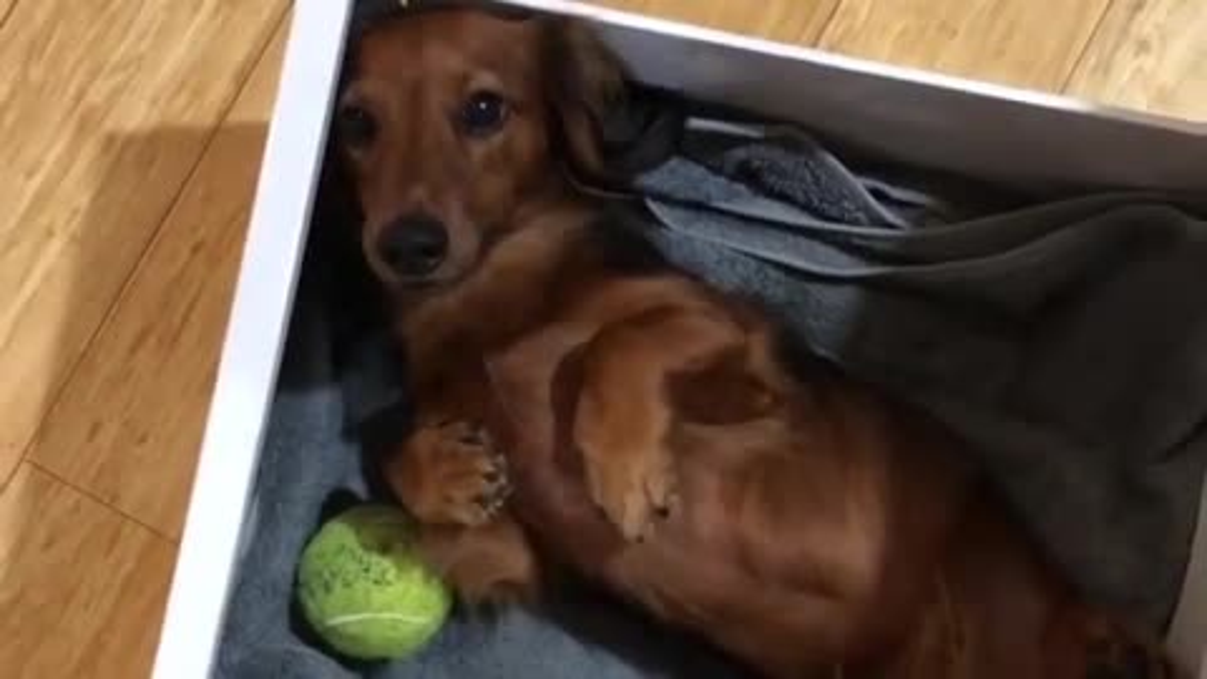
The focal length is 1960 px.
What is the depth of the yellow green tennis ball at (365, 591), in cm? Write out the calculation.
Endpoints: (296, 595), (452, 595)
Physical size ≈ 7.9 cm
Size in pixels = 452 - 296 = 156 px
Distance = focal length × physical size / size in pixels = 1960 × 7.9 / 156 = 99.3 cm
